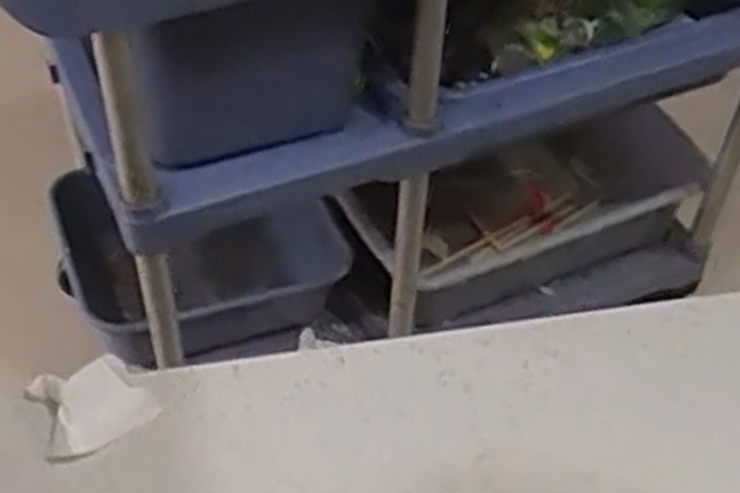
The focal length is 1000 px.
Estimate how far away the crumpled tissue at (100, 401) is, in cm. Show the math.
Opposite edges: (47, 448), (160, 404)
Actual span ≈ 7.6 cm
Span in pixels = √((160 - 47)² + (448 - 404)²) = 121 px
Distance = focal length × actual span / span in pixels = 1000 × 7.6 / 121 = 62.8 cm
